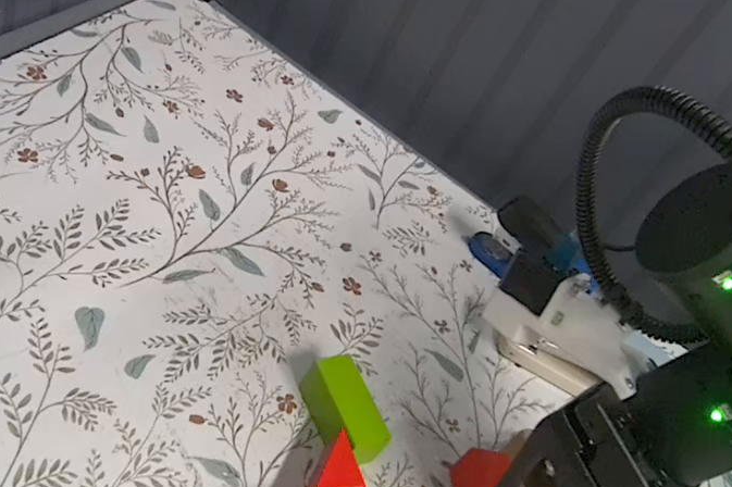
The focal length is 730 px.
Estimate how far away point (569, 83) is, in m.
0.688
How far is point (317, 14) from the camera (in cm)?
78.2
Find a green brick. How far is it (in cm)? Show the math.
Location: (337, 396)
Edges: (319, 361), (368, 460)
Apparent span = √((368 − 319)² + (460 − 361)²) = 110 px
Real span ≈ 6.5 cm
Depth = focal length × real span / apparent span = 730 × 6.5 / 110 = 43.1 cm
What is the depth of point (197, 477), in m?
0.415
